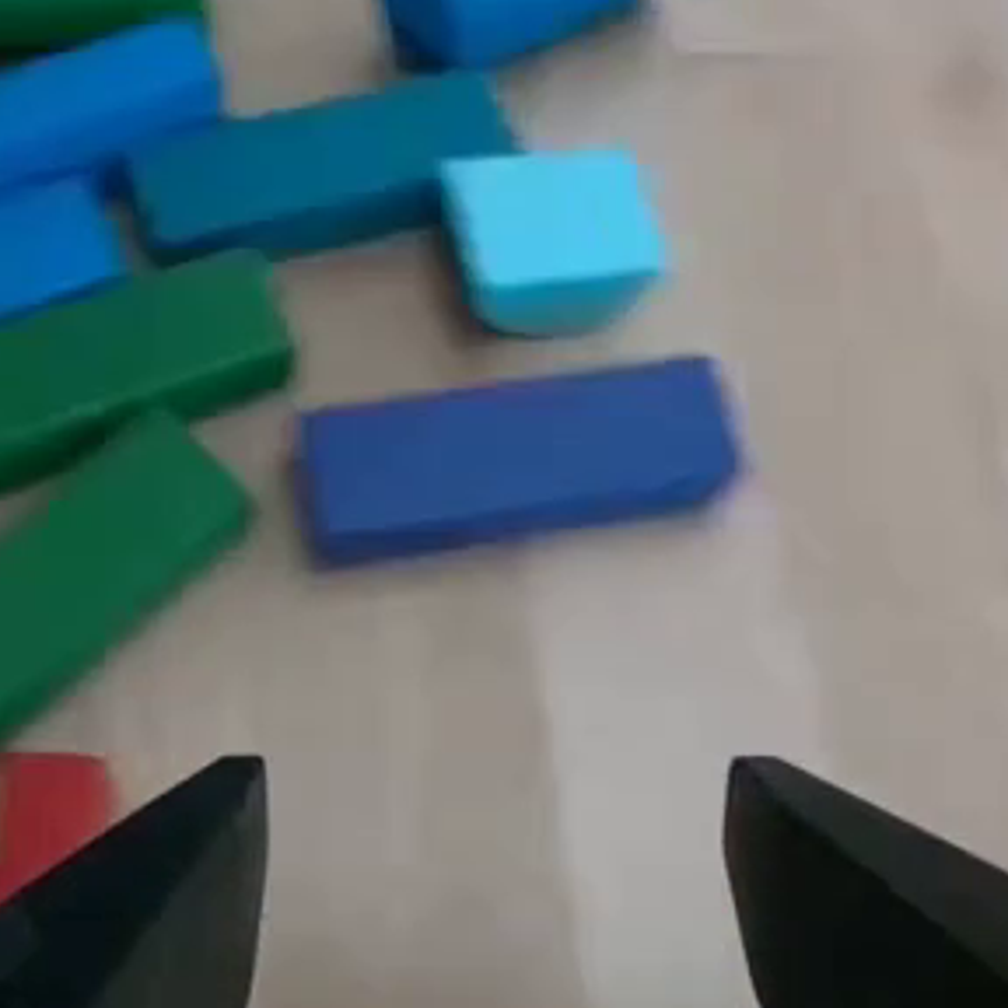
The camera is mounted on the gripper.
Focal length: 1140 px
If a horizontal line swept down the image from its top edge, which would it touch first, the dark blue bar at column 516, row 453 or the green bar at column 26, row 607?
the dark blue bar
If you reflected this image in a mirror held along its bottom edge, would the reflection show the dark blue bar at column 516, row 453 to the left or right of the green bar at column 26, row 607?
right
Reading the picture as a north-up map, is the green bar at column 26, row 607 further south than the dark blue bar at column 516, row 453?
yes
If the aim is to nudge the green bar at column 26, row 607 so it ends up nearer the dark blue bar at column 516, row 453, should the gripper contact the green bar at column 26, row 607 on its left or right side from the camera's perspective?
left
